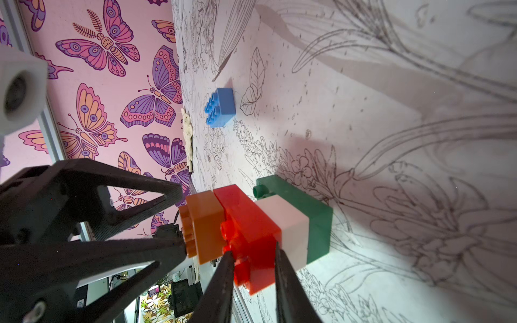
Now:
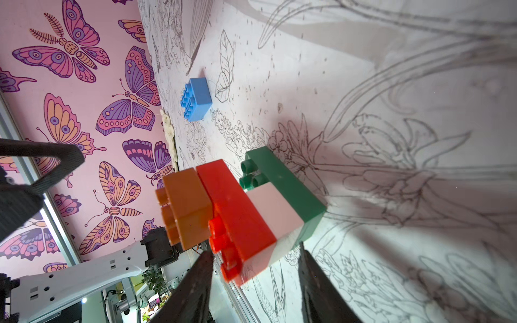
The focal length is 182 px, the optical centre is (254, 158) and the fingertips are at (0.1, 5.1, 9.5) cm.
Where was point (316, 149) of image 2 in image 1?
[344, 184]
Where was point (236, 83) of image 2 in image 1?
[264, 100]
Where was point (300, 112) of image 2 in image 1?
[330, 143]
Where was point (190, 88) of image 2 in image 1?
[216, 97]
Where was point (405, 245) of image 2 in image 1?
[436, 306]
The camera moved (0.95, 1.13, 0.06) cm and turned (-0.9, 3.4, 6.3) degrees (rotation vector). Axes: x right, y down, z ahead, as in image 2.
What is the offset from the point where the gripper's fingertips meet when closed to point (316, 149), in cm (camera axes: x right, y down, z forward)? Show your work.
In image 1: (344, 184)
Lens distortion: small, but non-square pixels can throw off triangulation
Depth by eye ≈ 10.4 cm
Right of the camera = (x - centre x) × depth / focal length = (316 - 254) × 10.4 / 182 = 3.5 cm
Down from the camera = (y - centre y) × depth / focal length = (149 - 158) × 10.4 / 182 = -0.5 cm
From the fingertips = (right, down, depth) - fingertips = (3.5, -0.5, 10.4) - (0.1, 5.1, 9.5) = (3.4, -5.6, 0.9) cm
Between the fingers? no
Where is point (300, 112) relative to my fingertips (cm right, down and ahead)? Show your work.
In image 1: (330, 143)
Lens distortion: small
Without the rotation = (330, 143) rotated by (0.9, -3.4, -6.3) degrees = (316, 133)
Parallax in y = 133 - 112 = 21 px
Pixels from centre = 133 - 158 = -25 px
Depth = (focal length × move down - pixels from centre × move ahead) / parallax = (182 × 1.13 - (-25) × 0.06) / 21 = (205.66 - (-1.5)) / 21 = 207.16 / 21 = 9.9 cm
Right of the camera ≈ 2.5 cm
Down from the camera ≈ -2.3 cm
From the fingertips = (right, down, depth) - fingertips = (2.5, -2.3, 9.9) - (0.1, 5.1, 9.5) = (2.4, -7.4, 0.4) cm
Between the fingers? no
